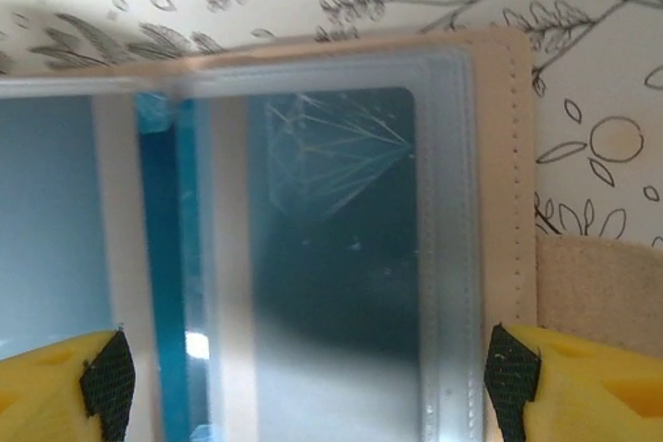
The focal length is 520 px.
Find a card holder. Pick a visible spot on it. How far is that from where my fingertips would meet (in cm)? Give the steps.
Where the fingertips would meet: pixel (311, 351), depth ≈ 9.3 cm
Card holder: pixel (270, 219), depth ≈ 11.3 cm
Forward = object depth − fingertip depth = 11.3 − 9.3 = 2.0 cm
Right of the fingertips ≈ -0.9 cm
Down from the fingertips ≈ -2.2 cm
Total distance = √(forward² + right² + down²) = √(2.0² + (-0.9)² + (-2.2)²) = 3.1 cm
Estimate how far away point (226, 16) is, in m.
0.124
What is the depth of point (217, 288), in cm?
11.8
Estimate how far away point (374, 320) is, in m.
0.110
